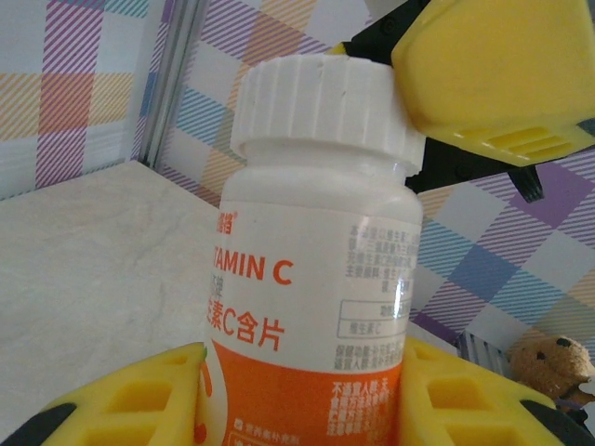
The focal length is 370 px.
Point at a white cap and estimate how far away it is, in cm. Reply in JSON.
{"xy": [323, 98], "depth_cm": 6.2}
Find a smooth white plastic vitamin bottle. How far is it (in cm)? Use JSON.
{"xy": [314, 257], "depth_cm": 6.2}
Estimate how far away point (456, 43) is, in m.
0.060
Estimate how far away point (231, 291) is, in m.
0.067
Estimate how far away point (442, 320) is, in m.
0.717
